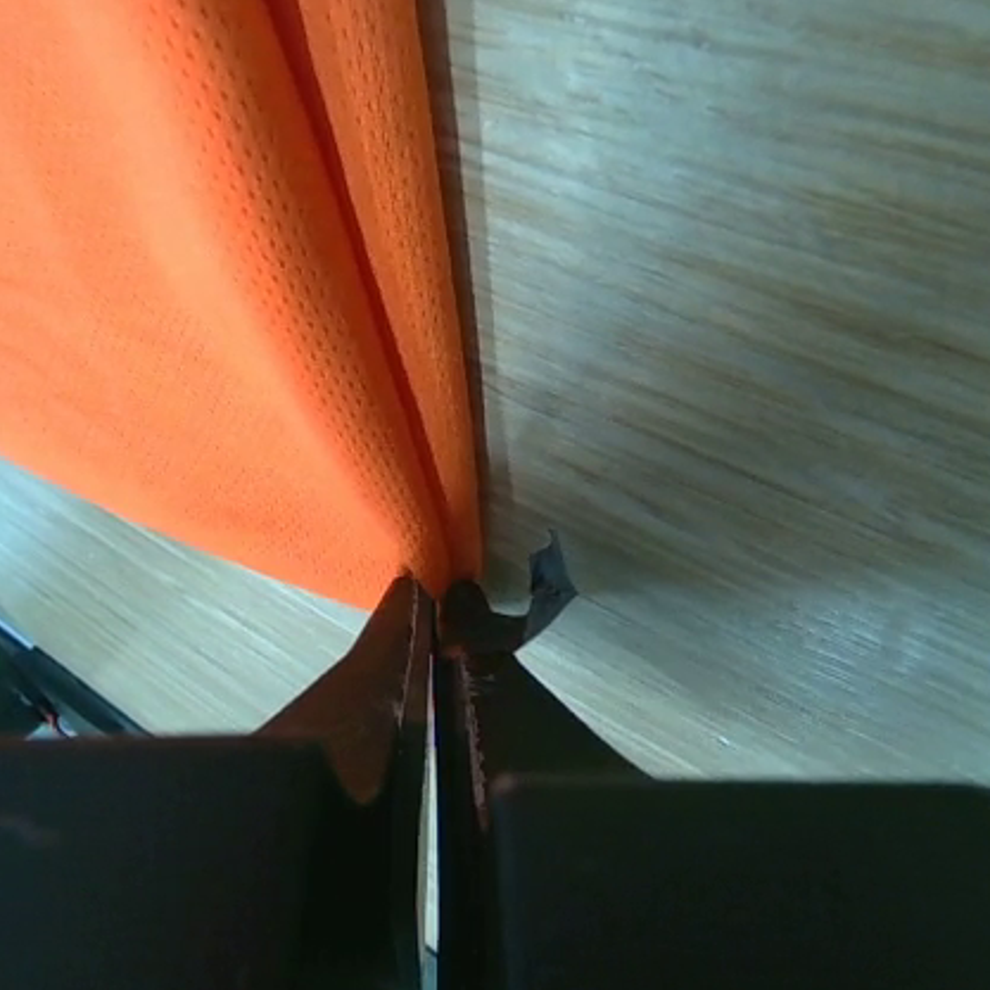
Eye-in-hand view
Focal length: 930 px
Question: Is the arm lined up on the orange cloth seen at (96, 169), give or take 3.5 cm?
Answer: no

Question: Looking down the gripper's axis, how far ahead of the tips is the orange cloth seen at (96, 169)?
Answer: 2.3 cm

